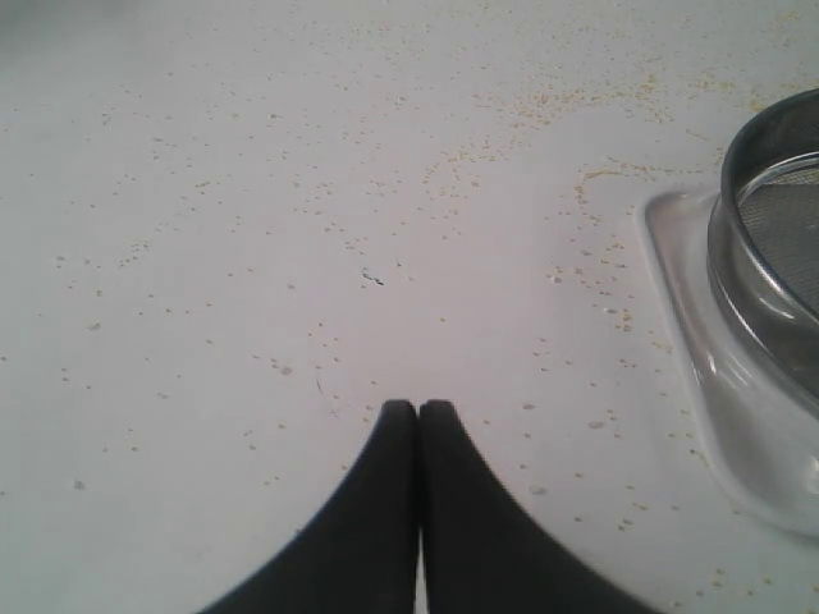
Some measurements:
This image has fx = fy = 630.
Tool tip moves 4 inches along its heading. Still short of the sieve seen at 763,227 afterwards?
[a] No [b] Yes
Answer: [b] Yes
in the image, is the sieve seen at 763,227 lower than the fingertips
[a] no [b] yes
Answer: [a] no
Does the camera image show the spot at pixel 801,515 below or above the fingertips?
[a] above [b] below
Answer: [b] below
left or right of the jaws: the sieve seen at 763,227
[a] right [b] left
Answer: [a] right
